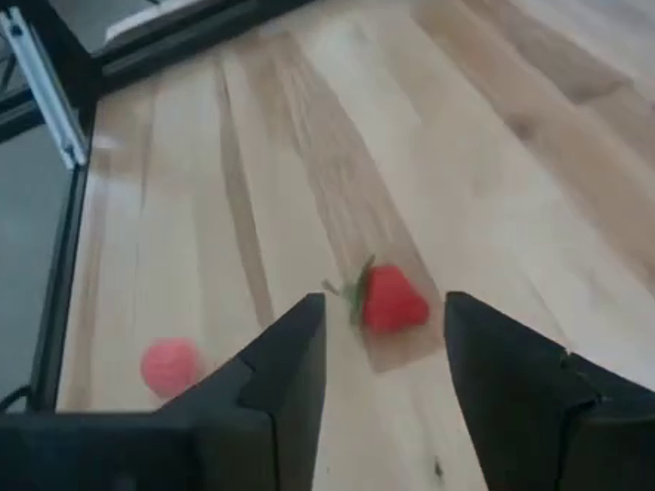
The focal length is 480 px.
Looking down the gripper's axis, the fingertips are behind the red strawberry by 4.3 in.
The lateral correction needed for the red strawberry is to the right.
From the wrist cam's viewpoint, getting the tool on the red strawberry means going down.
